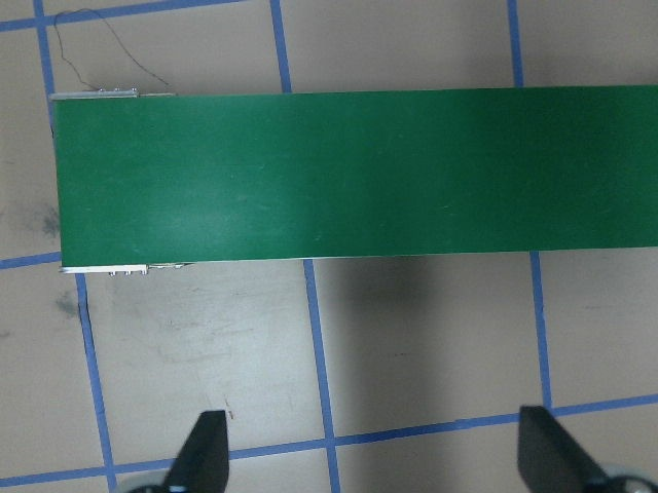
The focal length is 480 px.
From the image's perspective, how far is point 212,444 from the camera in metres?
0.13

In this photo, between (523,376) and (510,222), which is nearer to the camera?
(510,222)

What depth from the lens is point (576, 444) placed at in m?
0.12

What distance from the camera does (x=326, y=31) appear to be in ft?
1.62

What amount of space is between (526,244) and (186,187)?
31.8cm

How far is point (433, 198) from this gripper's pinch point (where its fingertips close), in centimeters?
30.8

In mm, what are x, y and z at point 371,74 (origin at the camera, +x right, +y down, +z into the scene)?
(40, -180, 498)

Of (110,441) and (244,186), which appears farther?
(110,441)

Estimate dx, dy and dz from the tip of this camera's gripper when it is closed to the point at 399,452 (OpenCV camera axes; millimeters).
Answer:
(61, 170, 363)

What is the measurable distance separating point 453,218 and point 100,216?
0.32 meters

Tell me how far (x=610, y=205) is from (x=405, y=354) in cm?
24.9

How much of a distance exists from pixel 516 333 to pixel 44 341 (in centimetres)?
51.0

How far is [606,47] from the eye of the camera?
0.50 metres

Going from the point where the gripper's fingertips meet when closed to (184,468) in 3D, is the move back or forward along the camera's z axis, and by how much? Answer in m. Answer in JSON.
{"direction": "back", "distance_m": 0.048}

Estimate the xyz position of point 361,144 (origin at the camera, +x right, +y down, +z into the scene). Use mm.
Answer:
(26, -94, 438)

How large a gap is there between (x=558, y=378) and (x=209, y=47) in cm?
51.6

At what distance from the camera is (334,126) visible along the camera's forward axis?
17.21 inches

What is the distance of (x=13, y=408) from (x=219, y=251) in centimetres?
30.7

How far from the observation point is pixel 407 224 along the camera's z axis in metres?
0.44

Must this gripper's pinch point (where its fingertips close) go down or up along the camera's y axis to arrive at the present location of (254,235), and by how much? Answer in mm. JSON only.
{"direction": "up", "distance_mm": 68}

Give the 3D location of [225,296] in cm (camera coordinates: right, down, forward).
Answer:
(-11.6, 5.4, 51.0)

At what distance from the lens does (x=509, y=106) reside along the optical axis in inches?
17.25

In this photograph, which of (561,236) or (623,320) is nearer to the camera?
(561,236)

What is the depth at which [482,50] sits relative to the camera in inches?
19.64

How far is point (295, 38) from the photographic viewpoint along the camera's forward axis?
0.49 m
